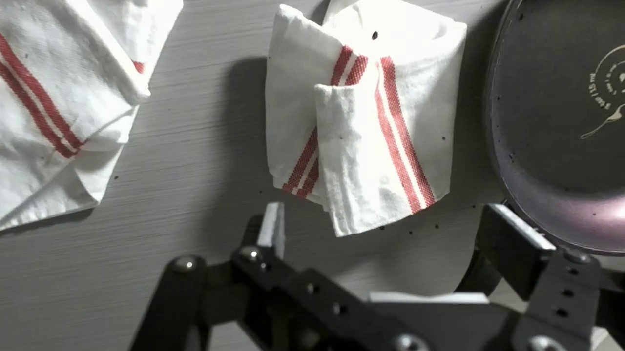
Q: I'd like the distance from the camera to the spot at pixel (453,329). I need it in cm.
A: 9 cm
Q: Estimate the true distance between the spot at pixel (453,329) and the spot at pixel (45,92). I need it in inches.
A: 14 in
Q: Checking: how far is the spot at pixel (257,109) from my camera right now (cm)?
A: 33 cm
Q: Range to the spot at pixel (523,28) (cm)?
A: 32 cm
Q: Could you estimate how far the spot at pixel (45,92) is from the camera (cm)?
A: 30 cm
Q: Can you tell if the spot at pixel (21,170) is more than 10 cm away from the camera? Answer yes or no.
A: yes
